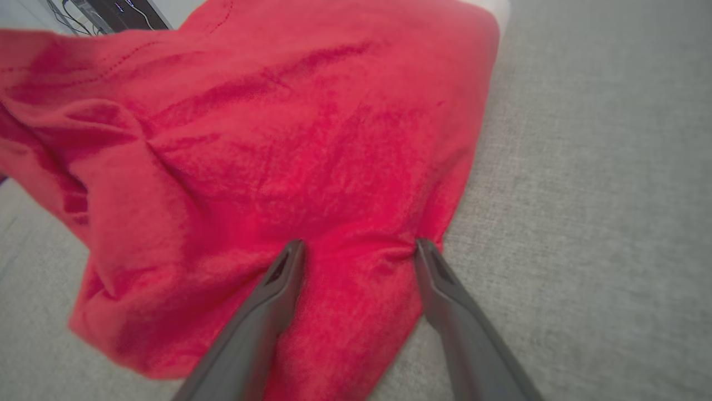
Input: Pixel x=53, y=373 is how far from pixel x=636, y=57?
Options: 11.5 in | 5.8 in | 22.8 in
Output: 11.5 in
Input: Pixel x=85, y=380 is how far from pixel x=536, y=31?
Options: 6.9 in | 10.2 in
Output: 10.2 in
Input: Pixel x=631, y=19 is how far from pixel x=581, y=65?
Options: 0.5 in | 1.5 in | 0.3 in | 0.9 in
Output: 1.5 in
Input: Tell me the distance between the camera and pixel x=53, y=373.
Options: 5.0 in | 10.5 in
Output: 5.0 in
